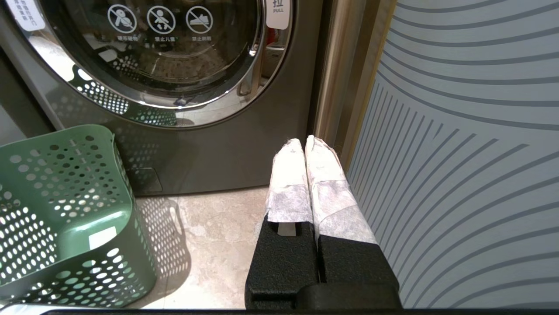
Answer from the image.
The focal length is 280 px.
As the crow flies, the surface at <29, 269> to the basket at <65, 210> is 0.183 metres.
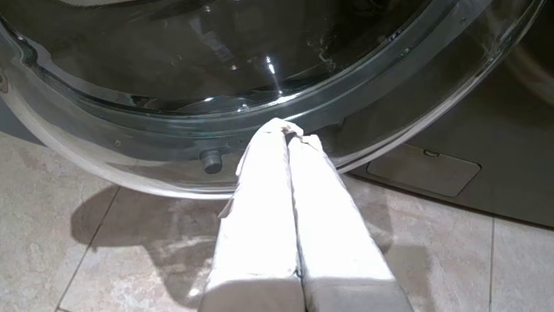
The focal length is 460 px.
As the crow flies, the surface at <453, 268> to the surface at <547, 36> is 0.392 metres.
